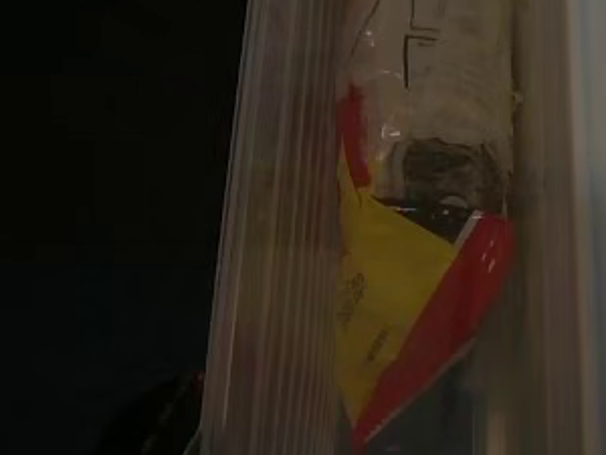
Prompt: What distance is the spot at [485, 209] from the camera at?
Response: The z-distance from the camera to the spot at [485, 209] is 13.2 centimeters.

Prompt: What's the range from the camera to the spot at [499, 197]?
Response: In this image, the depth of the spot at [499, 197] is roughly 13.2 centimeters.

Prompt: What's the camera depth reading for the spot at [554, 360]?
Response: The camera is separated from the spot at [554, 360] by 9.9 centimeters.

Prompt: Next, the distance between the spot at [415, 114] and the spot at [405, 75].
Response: A string stretched from the spot at [415, 114] to the spot at [405, 75] would measure 0.7 centimeters.

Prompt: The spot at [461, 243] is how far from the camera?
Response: The spot at [461, 243] appears at a camera distance of 13.0 centimeters.

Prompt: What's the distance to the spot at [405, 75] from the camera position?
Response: The camera is separated from the spot at [405, 75] by 14.3 centimeters.

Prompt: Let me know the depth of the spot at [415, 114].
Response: From where the picture was taken, the spot at [415, 114] is about 14.0 centimeters away.

